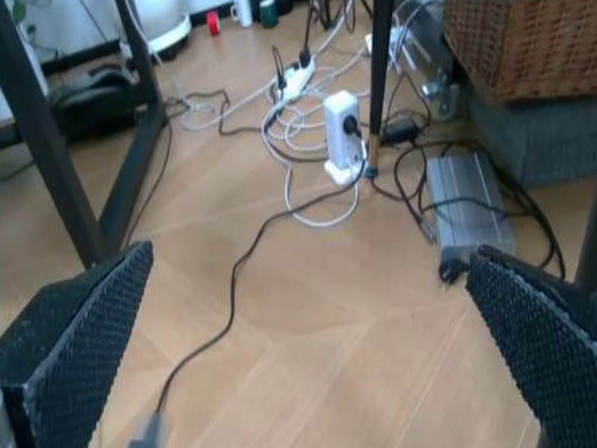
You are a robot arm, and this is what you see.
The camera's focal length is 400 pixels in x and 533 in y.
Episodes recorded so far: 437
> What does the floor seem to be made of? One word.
Wood
> Would the surface at (220, 21) be more than 43 inches from the camera in this shot? Yes or no?
Yes
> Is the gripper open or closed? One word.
Open
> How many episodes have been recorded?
So far, 437 episodes have been recorded.
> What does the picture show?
A gripper's two dark, textured fingers are held over a wooden floor with tangled black and white cables, power strips, a silver box and a woven basket.
> Of the two, the surface at (561, 441) and the power strip @ (342, 133), which is closest to the camera?
The surface at (561, 441)
> Please tell me the depth of the surface at (440, 64) as seen from the camera.
47.4 inches
> depth from camera for the surface at (285, 174)
46.4 inches
